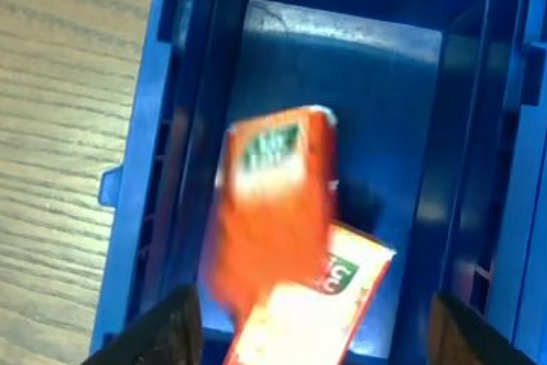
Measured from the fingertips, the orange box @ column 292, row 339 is 75 millimeters away.
